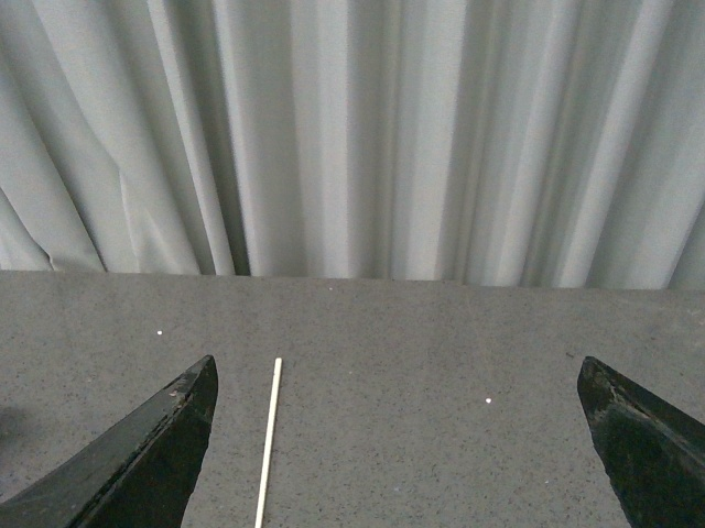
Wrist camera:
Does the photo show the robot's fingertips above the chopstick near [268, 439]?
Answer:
Yes.
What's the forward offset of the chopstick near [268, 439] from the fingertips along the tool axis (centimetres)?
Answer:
Around 20.5 centimetres forward.
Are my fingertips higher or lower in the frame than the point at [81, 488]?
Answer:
In the frame, the fingertips appear higher than the point at [81, 488].
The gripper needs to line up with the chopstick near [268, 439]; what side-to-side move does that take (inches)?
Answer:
My estimate is 3.5 inches to the left.
